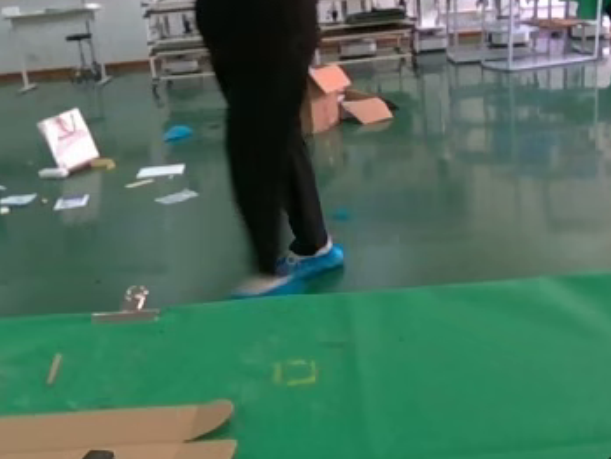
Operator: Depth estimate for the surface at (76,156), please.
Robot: Depth: 3960 mm.
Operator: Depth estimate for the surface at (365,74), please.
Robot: Depth: 5998 mm.
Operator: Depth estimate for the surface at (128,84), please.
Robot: Depth: 6291 mm.
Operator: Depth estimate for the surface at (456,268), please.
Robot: Depth: 2451 mm.
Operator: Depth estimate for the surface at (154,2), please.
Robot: Depth: 5726 mm.
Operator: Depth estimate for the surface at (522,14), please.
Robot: Depth: 5725 mm.
